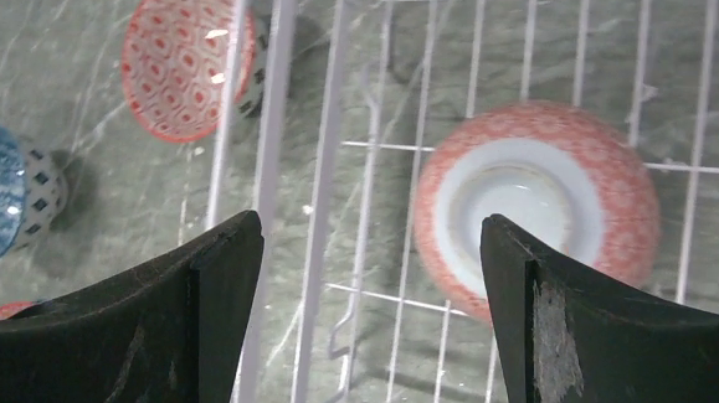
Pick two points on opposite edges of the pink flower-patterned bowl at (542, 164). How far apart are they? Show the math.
Actual span ≈ 10.2 cm
Edge pixels: (415, 234), (648, 178)
Span in the image = √((648 - 415)² + (234 - 178)²) = 240 px
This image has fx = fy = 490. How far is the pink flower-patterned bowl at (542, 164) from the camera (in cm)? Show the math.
Distance from the camera = focal length × actual span / span in the image = 490 × 10.2 / 240 = 20.8 cm
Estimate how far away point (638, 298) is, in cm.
8.1
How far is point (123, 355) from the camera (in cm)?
6.9
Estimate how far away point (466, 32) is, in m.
0.308
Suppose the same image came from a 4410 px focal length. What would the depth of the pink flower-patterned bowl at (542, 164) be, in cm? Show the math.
Distance from the camera = focal length × actual span / span in the image = 4410 × 10.2 / 240 = 187.4 cm
